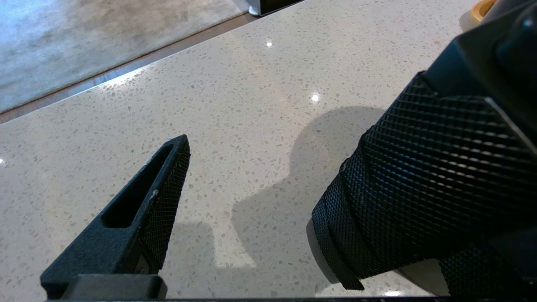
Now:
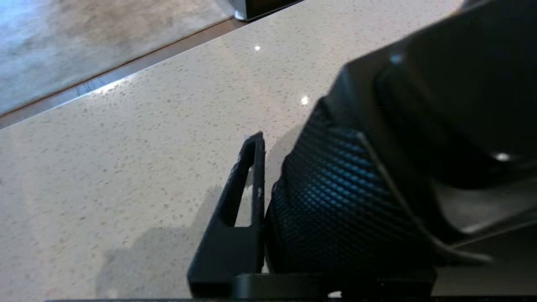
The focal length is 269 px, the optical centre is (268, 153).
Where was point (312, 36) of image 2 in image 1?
[333, 26]
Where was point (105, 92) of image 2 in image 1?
[131, 77]
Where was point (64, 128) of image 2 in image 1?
[93, 110]
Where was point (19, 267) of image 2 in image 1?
[54, 238]
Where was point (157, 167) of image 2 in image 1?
hidden
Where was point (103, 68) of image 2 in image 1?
[119, 61]
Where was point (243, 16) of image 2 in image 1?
[257, 12]
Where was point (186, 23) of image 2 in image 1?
[200, 17]
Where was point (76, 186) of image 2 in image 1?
[105, 165]
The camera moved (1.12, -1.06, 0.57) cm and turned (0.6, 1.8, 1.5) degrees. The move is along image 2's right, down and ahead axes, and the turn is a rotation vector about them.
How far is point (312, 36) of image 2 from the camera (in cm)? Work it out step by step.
In image 1: (333, 26)
Lens distortion: small
With the camera's turn undone = (333, 26) rotated by (-0.6, -1.8, -1.5) degrees = (321, 29)
Shift in x = 321 - 312 = 9 px, too small to triangulate
Estimated depth: about 30.1 cm
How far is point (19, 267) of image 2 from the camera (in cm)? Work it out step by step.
In image 1: (54, 238)
Lens distortion: small
With the camera's turn undone = (54, 238) rotated by (-0.6, -1.8, -1.5) degrees = (41, 249)
Shift in x = 41 - 19 = 22 px
Pixels from centre = 41 - 268 = -227 px
Depth = (focal length * move right - pixels from centre * move ahead) / shift = (269 * 1.12 - (-227) * 0.57) / 22 = (301.28 - (-129.39)) / 22 = 430.67 / 22 = 19.6 cm
